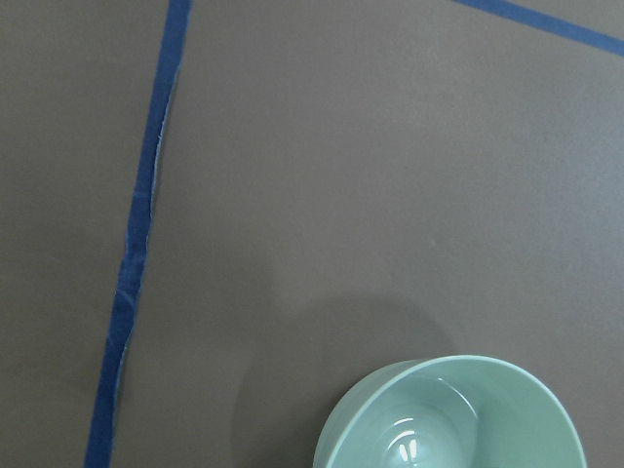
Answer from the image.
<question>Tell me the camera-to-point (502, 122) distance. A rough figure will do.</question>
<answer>about 24 centimeters</answer>
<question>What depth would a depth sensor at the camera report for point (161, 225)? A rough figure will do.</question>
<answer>about 20 centimeters</answer>
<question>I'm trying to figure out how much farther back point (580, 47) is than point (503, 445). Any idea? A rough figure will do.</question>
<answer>about 5 centimeters</answer>
